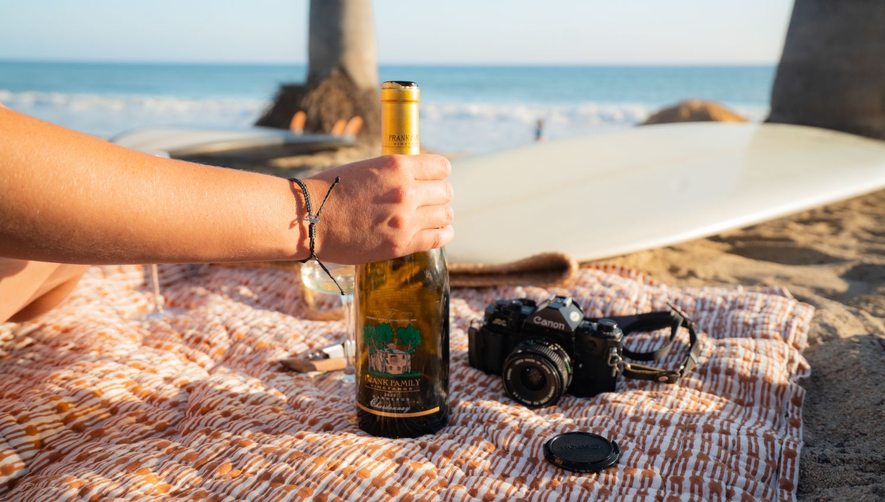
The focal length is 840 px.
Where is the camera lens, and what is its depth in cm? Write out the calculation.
Pixel: (536, 372)
Opposite edges: (513, 399), (559, 346)
Size in the image = √((559 − 513)² + (399 − 346)²) = 70 px
Physical size ≈ 6.2 cm
Distance = focal length × physical size ÷ size in the image = 840 × 6.2 ÷ 70 = 74.4 cm
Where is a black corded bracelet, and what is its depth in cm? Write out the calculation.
Pixel: (313, 224)
Opposite edges: (302, 182), (341, 294)
Size in the image = √((341 − 302)² + (294 − 182)²) = 119 px
Physical size ≈ 8.3 cm
Distance = focal length × physical size ÷ size in the image = 840 × 8.3 ÷ 119 = 58.6 cm
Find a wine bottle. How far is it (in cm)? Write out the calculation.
Pixel: (403, 312)
Opposite edges: (400, 81), (403, 434)
Size in the image = √((403 − 400)² + (434 − 81)²) = 353 px
Physical size ≈ 29.0 cm
Distance = focal length × physical size ÷ size in the image = 840 × 29.0 ÷ 353 = 69.0 cm
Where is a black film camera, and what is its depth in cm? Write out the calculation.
Pixel: (567, 349)
Opposite edges: (470, 349), (698, 349)
Size in the image = 698 − 470 = 228 px
Physical size ≈ 20.7 cm
Distance = focal length × physical size ÷ size in the image = 840 × 20.7 ÷ 228 = 76.3 cm
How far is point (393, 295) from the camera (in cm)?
69.8
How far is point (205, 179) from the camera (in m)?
0.556
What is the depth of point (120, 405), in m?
0.766
